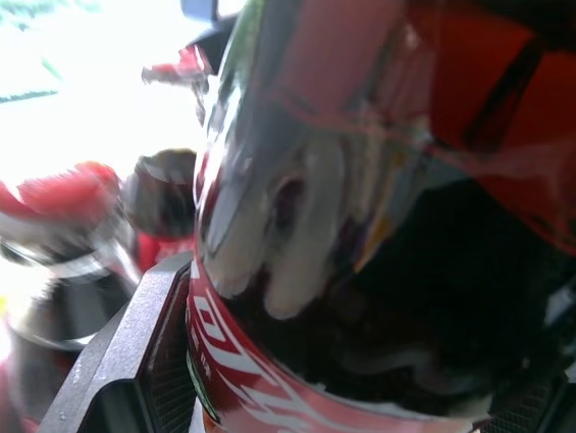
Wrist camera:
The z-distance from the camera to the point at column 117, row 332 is 0.064 m.
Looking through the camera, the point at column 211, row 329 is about 0.060 m away.
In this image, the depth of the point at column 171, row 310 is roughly 0.068 m.
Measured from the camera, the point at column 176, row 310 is 0.070 m away.
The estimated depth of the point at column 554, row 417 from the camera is 0.061 m.
